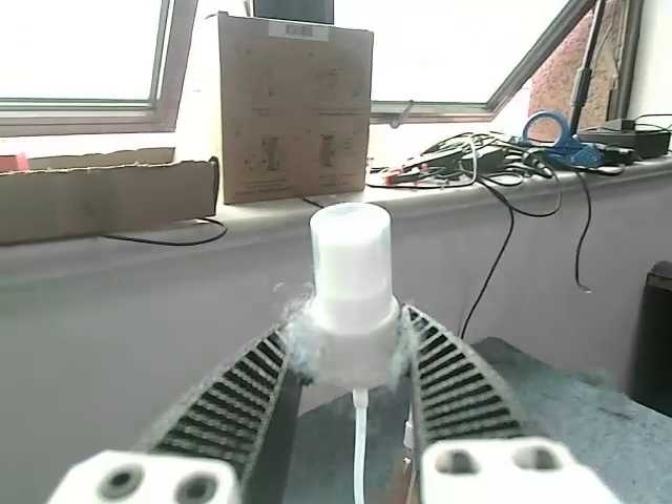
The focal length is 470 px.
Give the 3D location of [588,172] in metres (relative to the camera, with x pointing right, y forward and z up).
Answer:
(0.370, 0.695, 0.113)

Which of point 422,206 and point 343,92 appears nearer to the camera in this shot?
point 343,92

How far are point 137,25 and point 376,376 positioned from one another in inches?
27.94

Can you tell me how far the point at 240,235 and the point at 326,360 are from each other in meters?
0.33

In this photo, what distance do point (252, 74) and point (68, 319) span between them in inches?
10.16

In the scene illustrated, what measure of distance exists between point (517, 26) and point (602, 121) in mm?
294

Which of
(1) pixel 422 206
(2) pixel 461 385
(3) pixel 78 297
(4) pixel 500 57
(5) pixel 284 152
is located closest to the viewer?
(2) pixel 461 385

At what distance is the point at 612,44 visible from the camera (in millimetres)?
1010

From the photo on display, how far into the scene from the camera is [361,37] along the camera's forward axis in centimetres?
43.2

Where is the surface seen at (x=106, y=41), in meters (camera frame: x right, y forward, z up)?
(-0.314, 0.651, 0.286)

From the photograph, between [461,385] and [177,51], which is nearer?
[461,385]

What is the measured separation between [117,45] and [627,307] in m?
1.05

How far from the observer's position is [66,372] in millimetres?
411

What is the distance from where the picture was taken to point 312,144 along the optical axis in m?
0.46

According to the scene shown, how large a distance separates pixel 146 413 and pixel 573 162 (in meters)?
0.64

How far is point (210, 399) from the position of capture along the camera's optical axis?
99 mm

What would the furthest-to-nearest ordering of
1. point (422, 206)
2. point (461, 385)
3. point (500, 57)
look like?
point (500, 57) → point (422, 206) → point (461, 385)

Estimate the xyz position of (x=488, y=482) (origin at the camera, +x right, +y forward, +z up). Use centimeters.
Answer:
(2.4, 7.3, -3.6)

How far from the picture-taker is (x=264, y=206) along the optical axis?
459 millimetres

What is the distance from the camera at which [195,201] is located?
372 millimetres

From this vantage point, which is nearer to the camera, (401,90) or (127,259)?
(127,259)

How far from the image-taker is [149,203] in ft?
1.16

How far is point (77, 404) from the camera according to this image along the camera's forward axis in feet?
1.38
